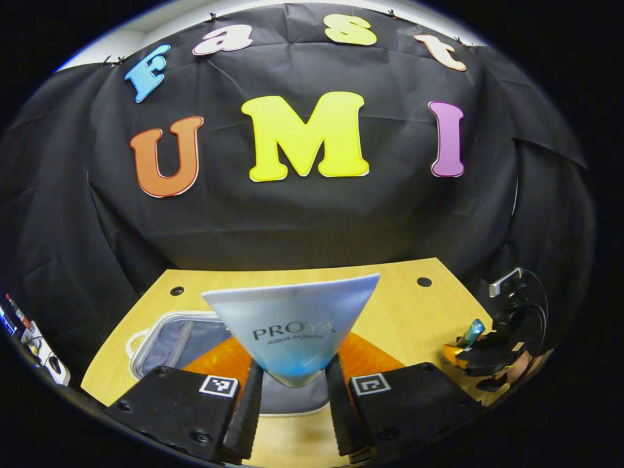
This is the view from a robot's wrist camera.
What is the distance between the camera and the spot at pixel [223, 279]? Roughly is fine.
613 millimeters
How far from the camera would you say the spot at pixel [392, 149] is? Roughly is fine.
508 millimeters
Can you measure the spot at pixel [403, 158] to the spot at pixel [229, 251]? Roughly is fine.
625 millimeters
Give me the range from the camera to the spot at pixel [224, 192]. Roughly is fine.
551 millimeters
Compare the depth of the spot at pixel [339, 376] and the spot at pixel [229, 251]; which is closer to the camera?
The spot at pixel [339, 376]
